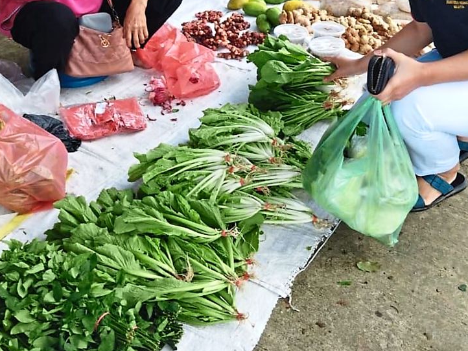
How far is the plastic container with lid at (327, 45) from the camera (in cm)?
341.2
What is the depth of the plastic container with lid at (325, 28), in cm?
363.5
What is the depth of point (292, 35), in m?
3.576
